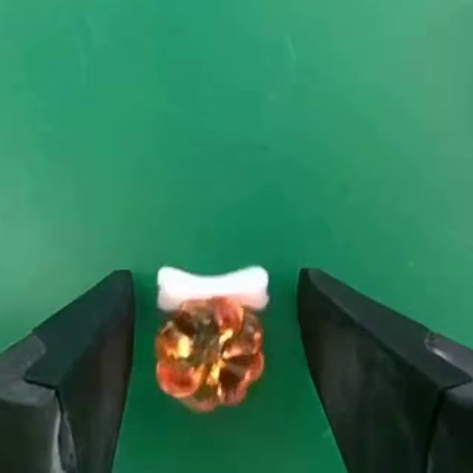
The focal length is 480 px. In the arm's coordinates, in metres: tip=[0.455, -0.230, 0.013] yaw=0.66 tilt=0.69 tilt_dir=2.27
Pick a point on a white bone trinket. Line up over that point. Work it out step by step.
White bone trinket: pixel (211, 285)
Spot straight below the gripper: (215, 295)
Error right in the image ≈ -0.002 m
Error up in the image ≈ 0.001 m
Image right, in the arm's axes = (cos(yaw), sin(yaw)) = (cos(0.66), sin(0.66)) = (0.790, 0.613)
Image up, in the arm's axes = (-sin(yaw), cos(yaw)) = (-0.613, 0.790)
Move = error right · image right + error up · image up = -0.002 · (0.790, 0.613) + 0.001 · (-0.613, 0.790) = (-0.002, 0.000) m
New position = tip + move = (0.455, -0.230) + (-0.002, 0.000) = (0.453, -0.230) m
Length of the move = √((-0.002)² + 0.000²) = 0.002 m
Lined up before moving (within 0.02 m)? 0.002 < 0.02, so yes
